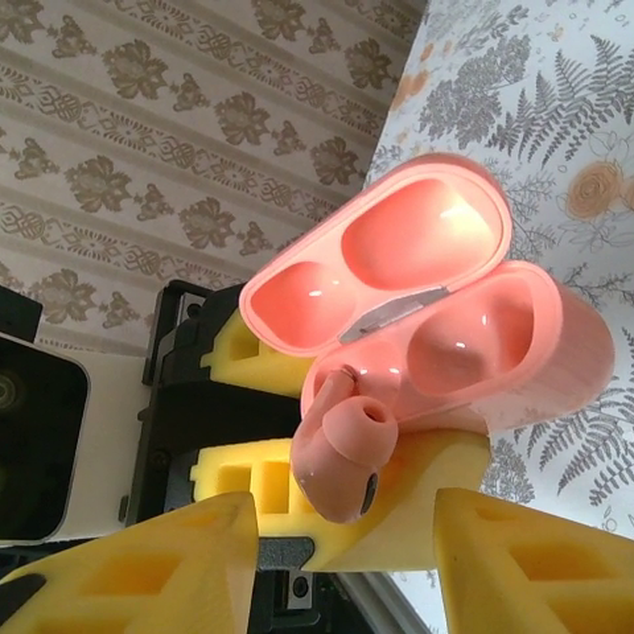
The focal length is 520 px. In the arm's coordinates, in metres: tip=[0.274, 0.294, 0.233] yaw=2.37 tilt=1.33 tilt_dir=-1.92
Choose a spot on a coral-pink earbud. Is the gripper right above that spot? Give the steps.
Coral-pink earbud: at (345, 436)
Where the gripper would land: (371, 517)
Error right in the picture ~ 0.016 m (measured parallel to the ground, though from here the point appears left of the landing spot)
Error up in the picture ~ 0.006 m
Picture right, in the arm's axes = (cos(yaw), sin(yaw)) = (cos(2.37), sin(2.37)) = (-0.717, 0.697)
Picture up, in the arm's axes = (-sin(yaw), cos(yaw)) = (-0.697, -0.717)
Move = error right * picture right + error up * picture up = 0.016 * (-0.717, 0.697) + 0.006 * (-0.697, -0.717) = (-0.016, 0.007) m
New position = tip + move = (0.274, 0.294) + (-0.016, 0.007) = (0.258, 0.301) m
Distance to move = sqrt((-0.016)**2 + 0.007**2) = 0.017 m
Lined up (within 0.02 m)? 0.017 < 0.02, so yes
